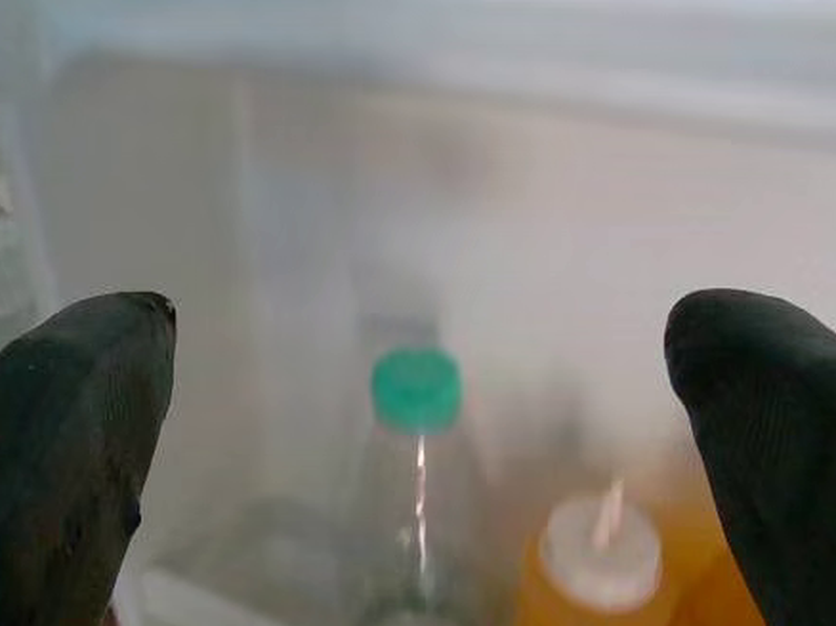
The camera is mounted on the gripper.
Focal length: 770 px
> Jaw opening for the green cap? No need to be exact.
3 centimeters.
